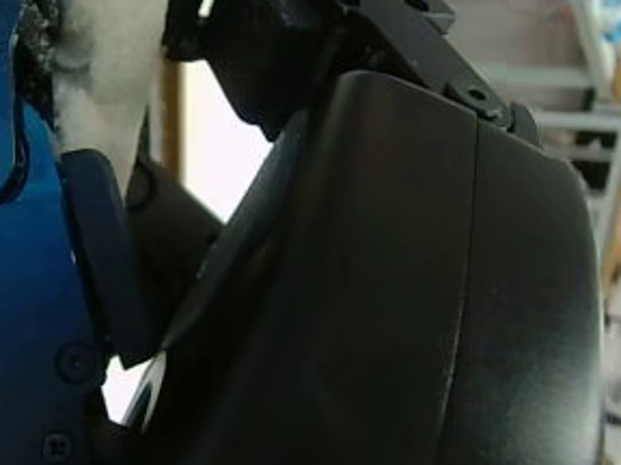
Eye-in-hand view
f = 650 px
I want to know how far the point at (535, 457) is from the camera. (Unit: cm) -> 6.3 centimetres
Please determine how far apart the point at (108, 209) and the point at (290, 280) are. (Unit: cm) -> 2.3 centimetres
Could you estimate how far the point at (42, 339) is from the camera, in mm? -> 65 millimetres
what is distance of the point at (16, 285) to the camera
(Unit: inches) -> 2.5 inches
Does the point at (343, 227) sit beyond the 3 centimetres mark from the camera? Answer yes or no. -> yes
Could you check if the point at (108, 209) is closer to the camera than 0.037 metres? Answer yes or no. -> no
